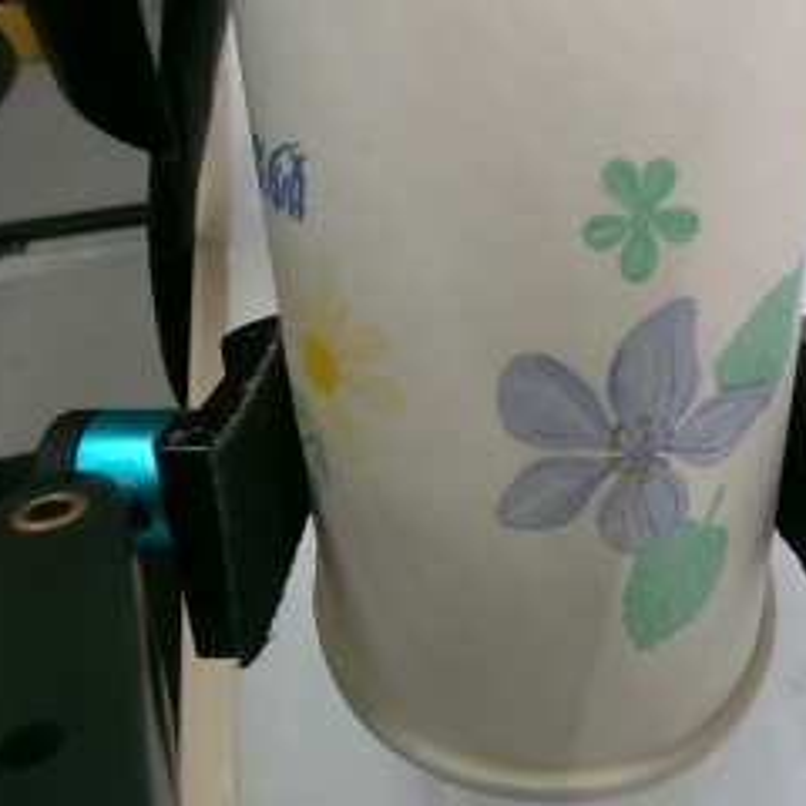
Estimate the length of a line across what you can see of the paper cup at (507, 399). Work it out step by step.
True size ≈ 5.5 cm
Opposite edges: (297, 399), (787, 399)
Apparent size = 787 − 297 = 490 px
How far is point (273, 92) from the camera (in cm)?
6.8
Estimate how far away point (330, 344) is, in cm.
7.5
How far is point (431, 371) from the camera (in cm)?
7.0
